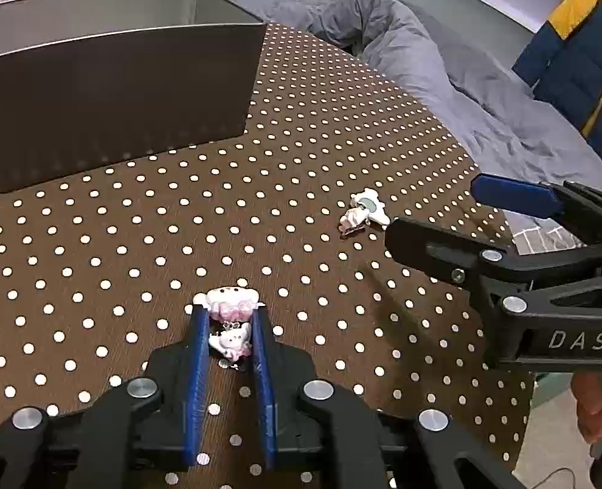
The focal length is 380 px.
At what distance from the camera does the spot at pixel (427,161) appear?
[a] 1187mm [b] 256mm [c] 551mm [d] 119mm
b
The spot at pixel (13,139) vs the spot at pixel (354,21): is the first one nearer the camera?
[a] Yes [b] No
a
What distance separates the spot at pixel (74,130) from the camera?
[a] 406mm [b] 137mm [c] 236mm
b
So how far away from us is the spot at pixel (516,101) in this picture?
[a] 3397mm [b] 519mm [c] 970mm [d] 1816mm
c
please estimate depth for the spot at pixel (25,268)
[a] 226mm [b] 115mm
b
